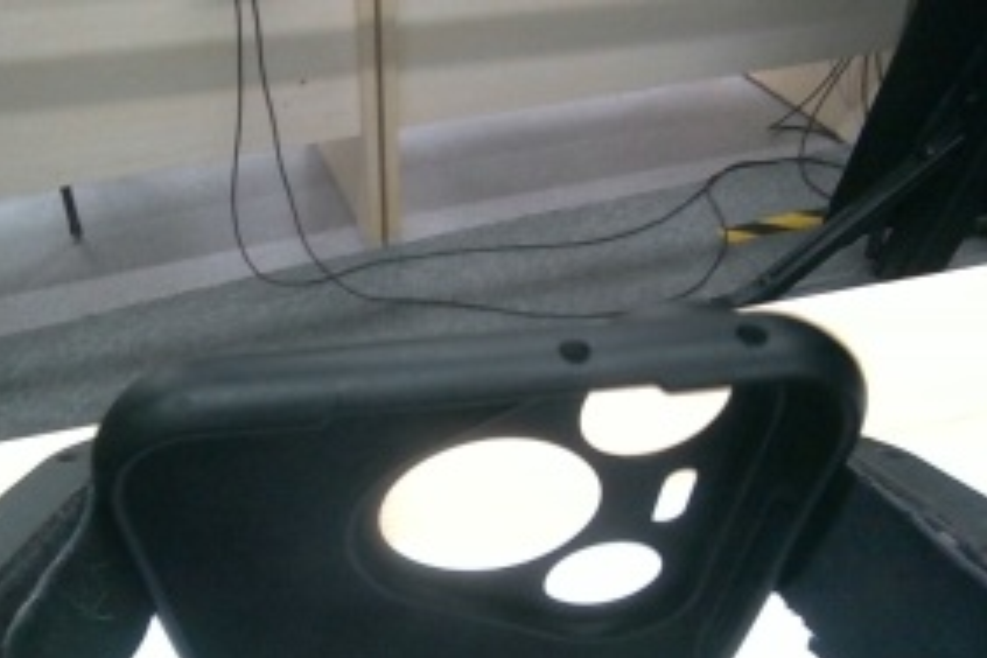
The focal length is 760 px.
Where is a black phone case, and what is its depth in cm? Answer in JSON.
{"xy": [253, 435], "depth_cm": 7.3}
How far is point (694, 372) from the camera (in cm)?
7.0
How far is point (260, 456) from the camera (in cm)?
7.4
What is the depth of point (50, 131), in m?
1.172
